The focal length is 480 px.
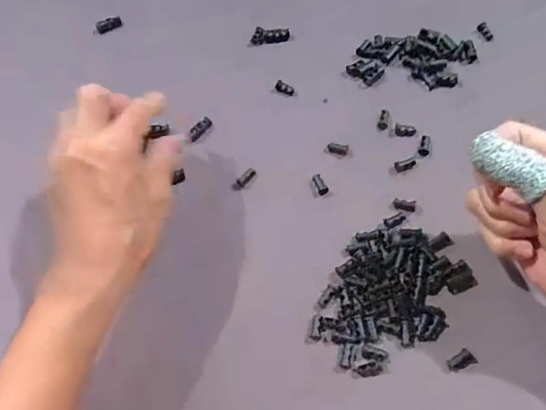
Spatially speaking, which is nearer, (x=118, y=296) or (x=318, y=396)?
(x=118, y=296)

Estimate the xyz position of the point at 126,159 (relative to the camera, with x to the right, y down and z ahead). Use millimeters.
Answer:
(-91, -28, 300)

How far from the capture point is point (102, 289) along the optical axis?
278 mm

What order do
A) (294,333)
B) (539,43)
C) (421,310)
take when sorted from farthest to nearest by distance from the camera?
(539,43) > (294,333) > (421,310)

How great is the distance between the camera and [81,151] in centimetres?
28.4

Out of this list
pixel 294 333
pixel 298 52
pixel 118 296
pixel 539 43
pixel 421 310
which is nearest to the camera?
pixel 118 296

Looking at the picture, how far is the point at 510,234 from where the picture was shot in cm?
28.7

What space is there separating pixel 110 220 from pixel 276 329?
5.73 inches

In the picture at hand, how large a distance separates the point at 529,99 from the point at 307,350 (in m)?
0.400

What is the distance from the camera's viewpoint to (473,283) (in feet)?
1.092

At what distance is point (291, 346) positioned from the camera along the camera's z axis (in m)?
0.352

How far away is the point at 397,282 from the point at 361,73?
0.189 m

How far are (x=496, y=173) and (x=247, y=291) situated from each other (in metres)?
0.189

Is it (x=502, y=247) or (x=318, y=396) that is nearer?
(x=502, y=247)

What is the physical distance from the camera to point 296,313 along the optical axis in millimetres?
359

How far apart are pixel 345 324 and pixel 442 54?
0.255 meters

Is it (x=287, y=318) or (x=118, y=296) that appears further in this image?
(x=287, y=318)

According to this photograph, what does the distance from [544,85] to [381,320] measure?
1.228 ft

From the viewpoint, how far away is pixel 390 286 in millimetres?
332

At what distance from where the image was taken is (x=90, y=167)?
284 mm

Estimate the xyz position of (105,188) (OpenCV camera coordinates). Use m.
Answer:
(-0.099, -0.010, 0.287)

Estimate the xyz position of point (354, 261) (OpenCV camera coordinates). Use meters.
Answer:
(0.059, 0.040, 0.342)

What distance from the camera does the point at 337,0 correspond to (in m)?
0.466
